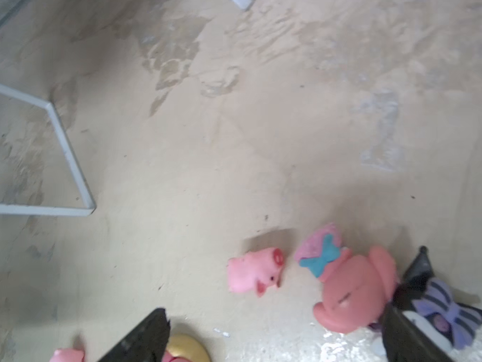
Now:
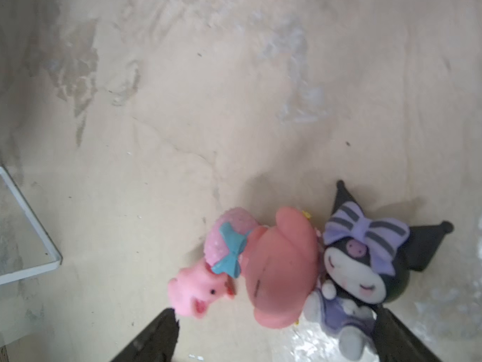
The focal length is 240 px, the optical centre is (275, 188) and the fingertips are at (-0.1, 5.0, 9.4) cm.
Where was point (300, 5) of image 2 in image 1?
[400, 84]
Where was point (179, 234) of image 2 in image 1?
[237, 221]
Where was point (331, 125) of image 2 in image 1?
[402, 179]
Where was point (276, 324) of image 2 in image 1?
[336, 328]
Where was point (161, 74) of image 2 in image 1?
[260, 87]
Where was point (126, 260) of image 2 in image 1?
[172, 228]
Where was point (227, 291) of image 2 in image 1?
[277, 282]
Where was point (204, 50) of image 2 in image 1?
[307, 85]
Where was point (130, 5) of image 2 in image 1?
[246, 22]
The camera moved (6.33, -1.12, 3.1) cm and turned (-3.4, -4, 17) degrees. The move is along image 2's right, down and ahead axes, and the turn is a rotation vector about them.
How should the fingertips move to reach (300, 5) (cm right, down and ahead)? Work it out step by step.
Match in image 1: (400, 84)
Lens distortion: small
Corrected for the turn = (400, 84) rotated by (3.4, 4, -17) degrees = (385, 25)
Disparity in x = 385 − 300 = 85 px
Pixels from centre = 385 − 275 = 110 px
Depth = (focal length × move right − pixels from centre × move ahead) / disparity = (240 × 6.33 − 110 × 3.1) / 85 = (1519.2 − 341) / 85 = 1178.2 / 85 = 13.9 cm
Right of the camera ≈ 1.4 cm
Down from the camera ≈ -10.0 cm
Offset = (right, down, depth) − fingertips = (1.4, -10.0, 13.9) − (-0.1, 5.0, 9.4) = (1.5, -15.0, 4.5) cm
Between the fingers? no
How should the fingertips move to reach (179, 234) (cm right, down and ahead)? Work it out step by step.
Match in image 1: (237, 221)
Lens distortion: small
Corrected for the turn = (237, 221) rotated by (3.4, 4, -17) degrees = (263, 214)
Disparity in x = 263 − 179 = 84 px
Pixels from centre = 263 − 275 = -12 px
Depth = (focal length × move right − pixels from centre × move ahead) / disparity = (240 × 6.33 − (-12) × 3.1) / 84 = (1519.2 − (-37.2)) / 84 = 1556.4 / 84 = 18.5 cm
Right of the camera ≈ -7.5 cm
Down from the camera ≈ 3.3 cm
Offset = (right, down, depth) − fingertips = (-7.5, 3.3, 18.5) − (-0.1, 5.0, 9.4) = (-7.4, -1.7, 9.1) cm
Between the fingers? no
